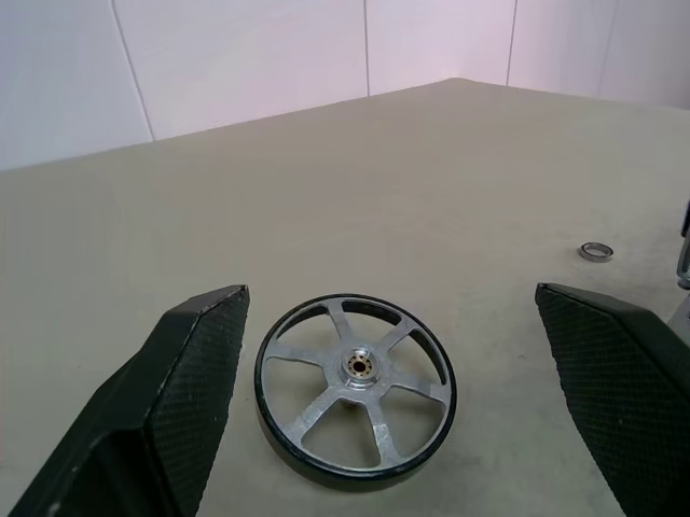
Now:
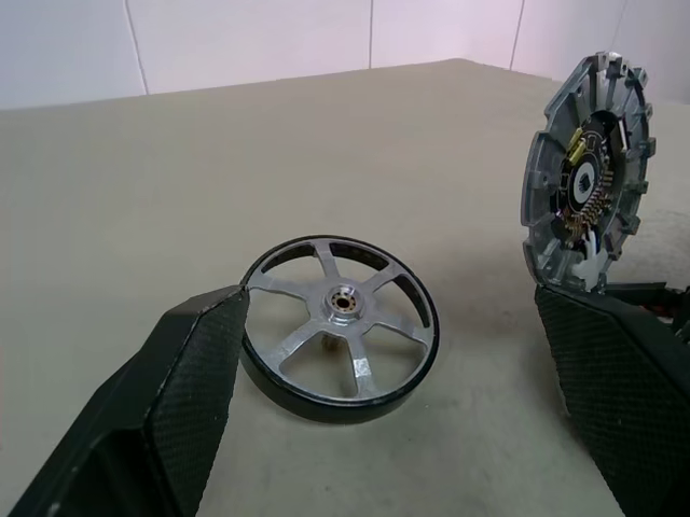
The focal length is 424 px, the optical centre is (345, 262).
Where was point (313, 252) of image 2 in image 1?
[326, 312]
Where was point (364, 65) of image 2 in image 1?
[364, 92]
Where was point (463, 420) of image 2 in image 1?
[486, 479]
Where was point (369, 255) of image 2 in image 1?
[381, 311]
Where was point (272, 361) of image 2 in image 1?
[293, 435]
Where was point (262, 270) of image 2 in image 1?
[277, 337]
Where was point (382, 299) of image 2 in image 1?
[397, 358]
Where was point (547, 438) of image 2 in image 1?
[573, 496]
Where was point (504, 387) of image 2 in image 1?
[525, 440]
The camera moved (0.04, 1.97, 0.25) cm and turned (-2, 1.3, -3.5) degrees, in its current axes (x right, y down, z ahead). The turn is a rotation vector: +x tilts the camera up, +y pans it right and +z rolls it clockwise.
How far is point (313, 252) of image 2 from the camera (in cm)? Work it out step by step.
Match in image 1: (326, 312)
Lens distortion: small
With the camera's turn undone = (326, 312) rotated by (2, -1.3, 3.5) degrees = (314, 296)
Disparity in y = 296 - 252 = 44 px
Pixels from centre = 296 - 262 = 34 px
Depth = (focal length * move down - pixels from centre * move ahead) / disparity = (424 * 1.97 - 34 * 0.25) / 44 = (835.28 - 8.5) / 44 = 826.78 / 44 = 18.8 cm
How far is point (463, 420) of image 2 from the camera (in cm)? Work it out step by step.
Match in image 1: (486, 479)
Lens distortion: small
With the camera's turn undone = (486, 479) rotated by (2, -1.3, 3.5) degrees = (460, 467)
Disparity in y = 467 - 420 = 47 px
Pixels from centre = 467 - 262 = 205 px
Depth = (focal length * move down - pixels from centre * move ahead) / disparity = (424 * 1.97 - 205 * 0.25) / 47 = (835.28 - 51.25) / 47 = 784.03 / 47 = 16.7 cm
